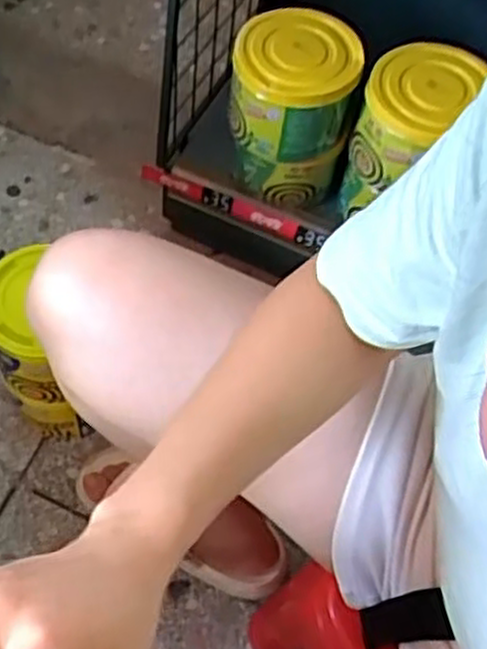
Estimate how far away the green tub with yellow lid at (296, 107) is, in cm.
92.7
